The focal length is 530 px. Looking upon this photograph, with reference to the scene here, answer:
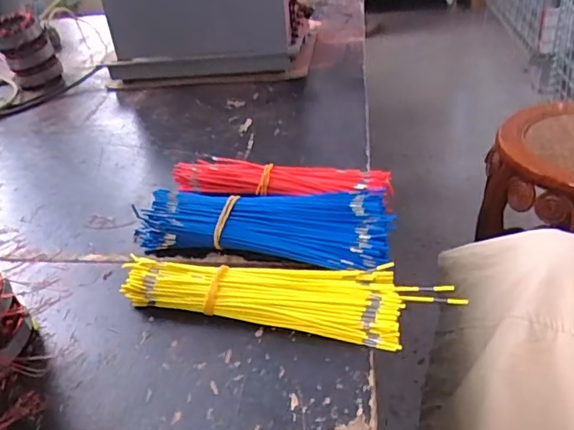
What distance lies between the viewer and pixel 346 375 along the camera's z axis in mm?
396

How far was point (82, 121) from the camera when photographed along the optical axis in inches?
32.30

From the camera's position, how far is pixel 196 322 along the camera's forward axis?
454 mm

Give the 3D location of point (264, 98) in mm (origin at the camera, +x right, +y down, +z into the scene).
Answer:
(-35, -181, 813)

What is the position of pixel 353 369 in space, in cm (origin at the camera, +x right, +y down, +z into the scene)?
(4.9, 11.5, 40.0)

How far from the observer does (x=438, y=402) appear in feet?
1.787

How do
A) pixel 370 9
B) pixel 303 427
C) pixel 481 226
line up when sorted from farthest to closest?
1. pixel 370 9
2. pixel 481 226
3. pixel 303 427

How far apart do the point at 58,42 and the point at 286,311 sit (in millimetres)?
990

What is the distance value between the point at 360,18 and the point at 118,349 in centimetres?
90.1

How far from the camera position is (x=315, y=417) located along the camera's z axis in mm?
371

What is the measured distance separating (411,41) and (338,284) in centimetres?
228.7

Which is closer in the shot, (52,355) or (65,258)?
(52,355)

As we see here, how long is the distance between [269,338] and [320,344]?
4.2 cm

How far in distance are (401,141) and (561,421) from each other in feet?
4.005

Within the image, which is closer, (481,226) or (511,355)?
(511,355)

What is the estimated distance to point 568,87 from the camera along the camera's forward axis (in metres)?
1.490

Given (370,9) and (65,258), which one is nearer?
(65,258)

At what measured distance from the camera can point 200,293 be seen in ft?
1.476

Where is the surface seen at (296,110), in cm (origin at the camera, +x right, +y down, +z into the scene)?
(1.3, -15.0, 75.5)

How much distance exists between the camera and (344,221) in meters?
0.497

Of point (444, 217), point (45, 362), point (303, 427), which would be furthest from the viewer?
point (444, 217)

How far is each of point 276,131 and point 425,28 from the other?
6.688 feet

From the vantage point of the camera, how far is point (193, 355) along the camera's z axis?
42.5 centimetres
